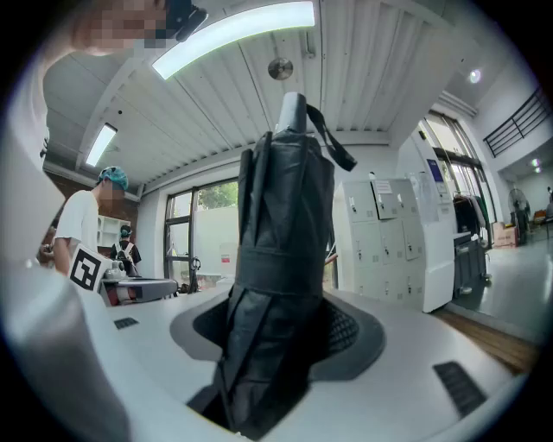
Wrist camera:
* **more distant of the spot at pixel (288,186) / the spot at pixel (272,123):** The spot at pixel (272,123).
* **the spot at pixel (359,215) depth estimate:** 1186 mm.
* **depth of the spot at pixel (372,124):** 1583 mm.
